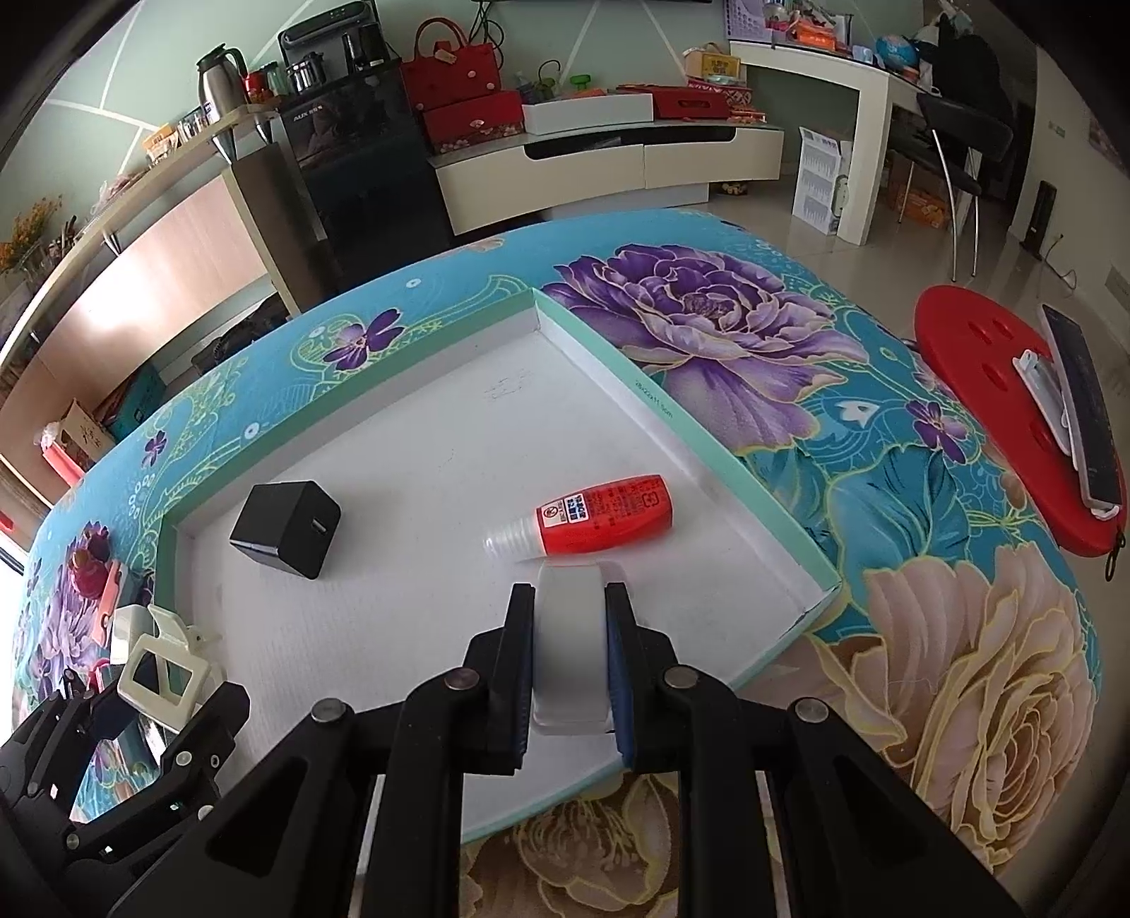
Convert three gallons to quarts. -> Three gallons is 12 quarts.
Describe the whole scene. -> A shallow white tray with a pale green rim sits on a table covered in a blue cloth with large purple and beige flowers, and it holds a black block-shaped object and a red tube with a clear cap. A black gripper in the foreground grasps a white object, while another gripper at the lower left is near a cream-coloured item. Behind the table are a low cabinet with red bags and boxes on it, a shelf with a metal jug, and a white desk with a black chair.
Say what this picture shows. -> A black gripper holds a white object over a shallow white tray on a table with a floral cloth, with a living area in the background.
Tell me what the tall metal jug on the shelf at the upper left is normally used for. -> It is normally used for holding and pouring drinks or hot water.
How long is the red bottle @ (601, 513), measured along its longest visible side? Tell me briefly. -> around 0.076m
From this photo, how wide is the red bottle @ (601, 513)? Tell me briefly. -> The red bottle @ (601, 513): about 0.025m.
